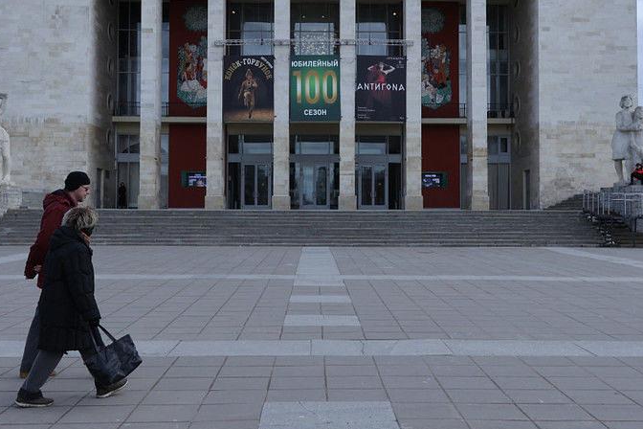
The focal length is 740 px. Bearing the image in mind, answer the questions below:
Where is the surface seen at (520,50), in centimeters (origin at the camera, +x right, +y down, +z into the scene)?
(1079, -894, 3976)

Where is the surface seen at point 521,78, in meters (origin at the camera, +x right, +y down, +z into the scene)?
(10.73, -7.32, 39.22)

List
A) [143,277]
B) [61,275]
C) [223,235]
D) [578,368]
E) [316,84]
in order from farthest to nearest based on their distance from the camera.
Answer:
1. [316,84]
2. [223,235]
3. [143,277]
4. [578,368]
5. [61,275]

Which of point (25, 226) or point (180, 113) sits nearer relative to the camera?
point (25, 226)

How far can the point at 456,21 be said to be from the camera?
41109 mm

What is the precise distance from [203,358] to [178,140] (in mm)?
33693

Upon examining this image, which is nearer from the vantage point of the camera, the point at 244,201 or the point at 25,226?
the point at 25,226

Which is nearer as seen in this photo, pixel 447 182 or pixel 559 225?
pixel 559 225

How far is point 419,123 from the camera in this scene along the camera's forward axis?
3636 cm

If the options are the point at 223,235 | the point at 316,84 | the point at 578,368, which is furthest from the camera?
the point at 316,84

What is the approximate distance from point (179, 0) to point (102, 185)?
1120 centimetres

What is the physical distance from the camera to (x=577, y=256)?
19.5 meters

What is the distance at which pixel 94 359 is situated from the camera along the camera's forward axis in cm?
529

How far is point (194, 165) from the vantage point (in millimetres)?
39499

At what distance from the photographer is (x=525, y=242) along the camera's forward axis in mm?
24123

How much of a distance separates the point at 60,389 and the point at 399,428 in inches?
108

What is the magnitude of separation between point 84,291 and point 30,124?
33.6 metres

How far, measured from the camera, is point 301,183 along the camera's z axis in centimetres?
4004

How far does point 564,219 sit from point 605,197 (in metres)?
2.71

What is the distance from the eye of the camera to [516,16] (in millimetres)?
40656

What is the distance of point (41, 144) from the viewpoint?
35817mm

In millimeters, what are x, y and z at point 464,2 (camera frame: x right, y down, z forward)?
(7983, -11842, 40712)

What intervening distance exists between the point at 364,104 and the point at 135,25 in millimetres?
14956
